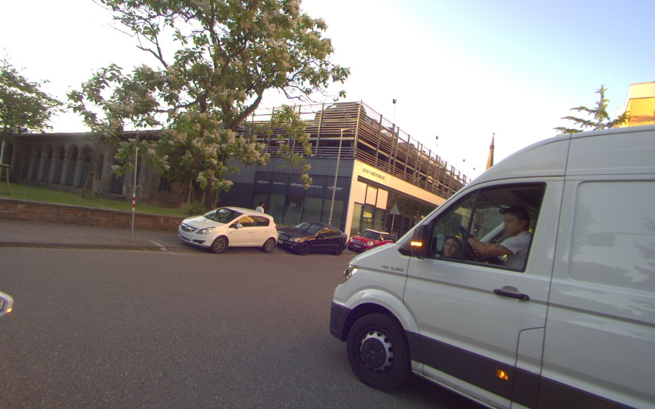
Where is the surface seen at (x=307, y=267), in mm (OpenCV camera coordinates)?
(-727, 1715, 11228)

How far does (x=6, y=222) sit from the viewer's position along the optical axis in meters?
9.92

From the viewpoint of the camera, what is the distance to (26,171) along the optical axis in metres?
41.3

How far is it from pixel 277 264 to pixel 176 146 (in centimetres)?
483

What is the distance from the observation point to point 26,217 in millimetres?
10308

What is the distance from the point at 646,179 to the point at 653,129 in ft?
1.15

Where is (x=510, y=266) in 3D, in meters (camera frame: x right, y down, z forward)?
(1.64, 0.46, 3.04)

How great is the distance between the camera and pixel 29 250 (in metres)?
7.53

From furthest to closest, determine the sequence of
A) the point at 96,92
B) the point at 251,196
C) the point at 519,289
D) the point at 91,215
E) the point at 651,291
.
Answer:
the point at 251,196 → the point at 91,215 → the point at 96,92 → the point at 519,289 → the point at 651,291

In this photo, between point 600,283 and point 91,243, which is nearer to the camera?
point 600,283

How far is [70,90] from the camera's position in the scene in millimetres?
10383

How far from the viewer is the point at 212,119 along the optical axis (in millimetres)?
12292

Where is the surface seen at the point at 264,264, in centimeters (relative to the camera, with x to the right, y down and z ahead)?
(-201, 152, 1048)

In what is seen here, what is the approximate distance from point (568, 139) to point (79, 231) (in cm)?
1252

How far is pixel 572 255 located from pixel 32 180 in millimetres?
53153

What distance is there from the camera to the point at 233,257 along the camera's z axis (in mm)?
11207

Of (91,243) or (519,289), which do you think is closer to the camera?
(519,289)

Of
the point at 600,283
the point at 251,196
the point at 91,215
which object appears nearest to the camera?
the point at 600,283

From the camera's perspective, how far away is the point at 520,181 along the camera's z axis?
111 inches

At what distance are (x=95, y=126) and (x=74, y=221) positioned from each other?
3.13 metres

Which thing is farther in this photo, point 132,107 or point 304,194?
point 304,194

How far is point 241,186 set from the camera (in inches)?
1136

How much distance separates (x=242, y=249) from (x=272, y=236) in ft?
4.13
